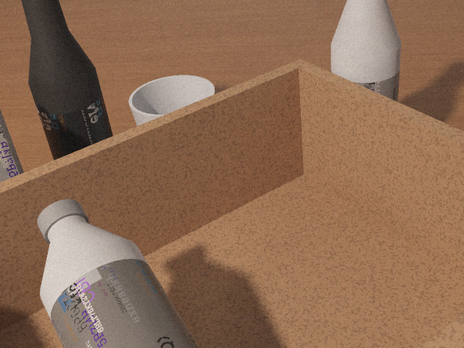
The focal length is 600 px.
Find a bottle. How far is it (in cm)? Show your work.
Location: (103, 287)
Edges: (51, 321), (146, 262)
Apparent span = √((146 - 51)² + (321 - 262)²) = 112 px
Actual span ≈ 6.2 cm
Depth = focal length · actual span / apparent span = 600 · 6.2 / 112 = 33.2 cm
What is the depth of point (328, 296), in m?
0.467
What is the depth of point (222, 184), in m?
0.545
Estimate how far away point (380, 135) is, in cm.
48.1
